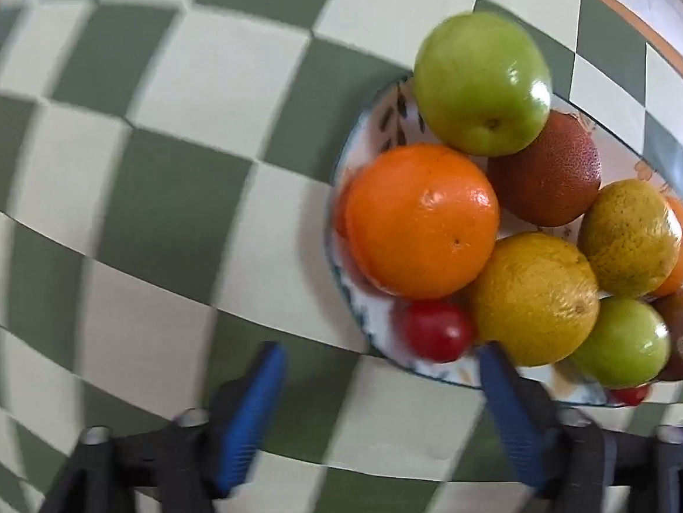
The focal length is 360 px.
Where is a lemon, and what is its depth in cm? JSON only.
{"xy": [534, 296], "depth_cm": 13.1}
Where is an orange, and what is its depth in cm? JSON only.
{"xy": [421, 211], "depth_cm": 12.2}
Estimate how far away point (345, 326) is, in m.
0.181
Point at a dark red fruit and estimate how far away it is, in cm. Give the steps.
Location: (437, 329)
Edge pixels: (400, 331), (474, 331)
Apparent size = 474 - 400 = 74 px
Physical size ≈ 3.3 cm
Distance = focal length · physical size / apparent size = 360 · 3.3 / 74 = 16.1 cm
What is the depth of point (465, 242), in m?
0.128
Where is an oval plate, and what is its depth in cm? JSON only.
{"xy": [392, 121], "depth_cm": 15.6}
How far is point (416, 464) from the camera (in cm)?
19.5
